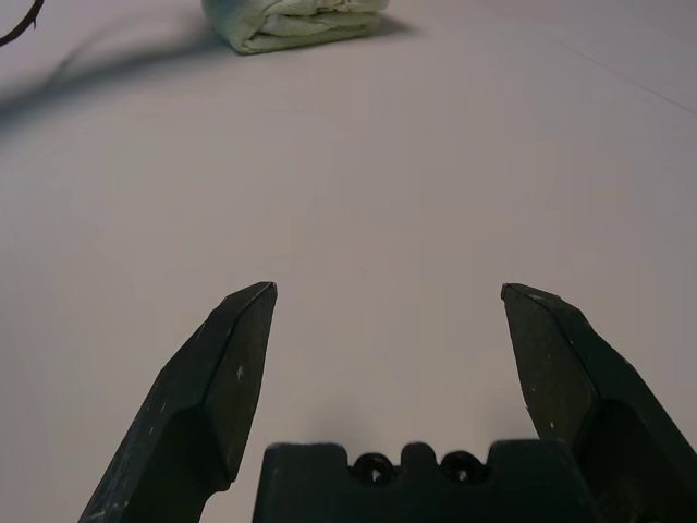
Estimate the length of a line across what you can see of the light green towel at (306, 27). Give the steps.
Actual size: about 18.1 cm
Endpoints: (214, 27), (377, 27)
Size in the image = 377 - 214 = 163 px
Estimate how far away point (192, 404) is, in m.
0.07
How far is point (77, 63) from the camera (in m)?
0.38
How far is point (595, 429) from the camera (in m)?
0.08
